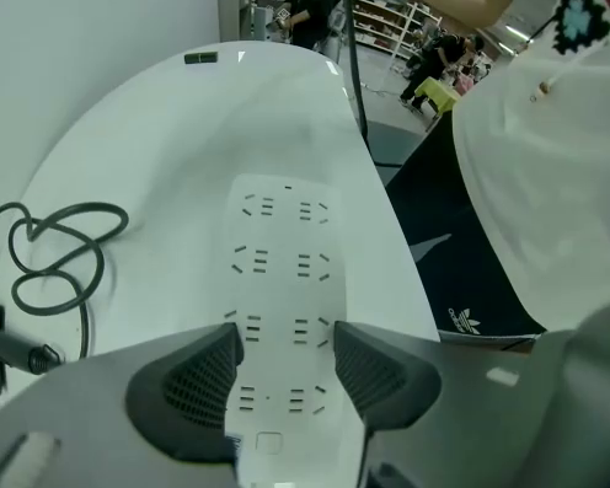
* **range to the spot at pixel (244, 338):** 10 cm
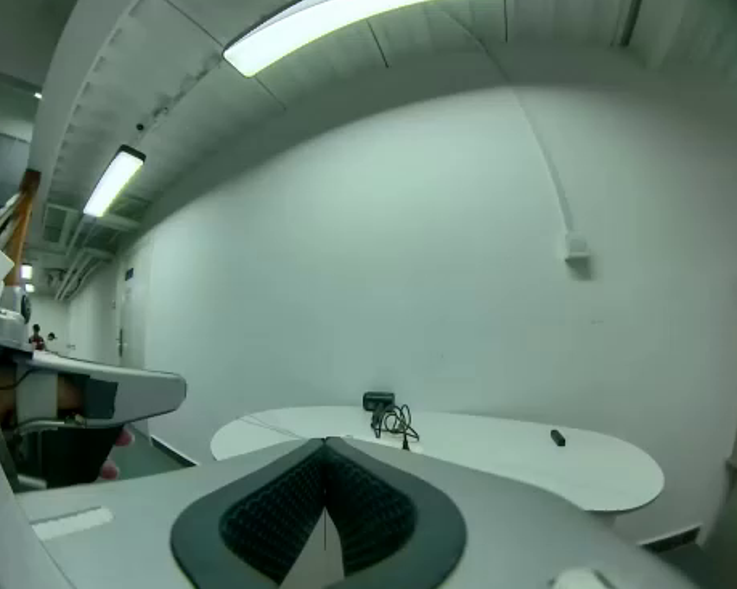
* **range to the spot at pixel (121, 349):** 221 cm
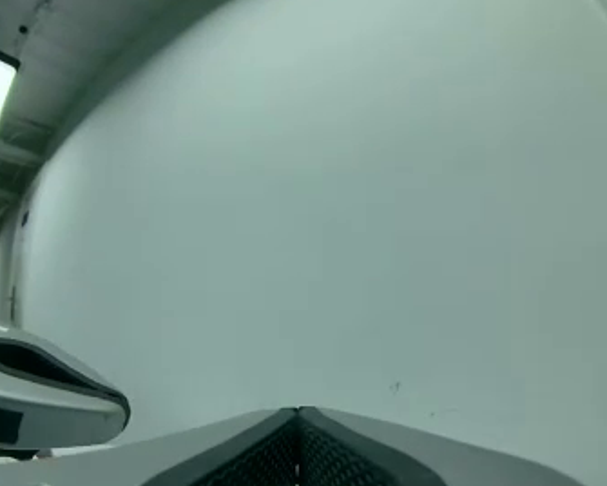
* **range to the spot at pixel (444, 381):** 33 cm
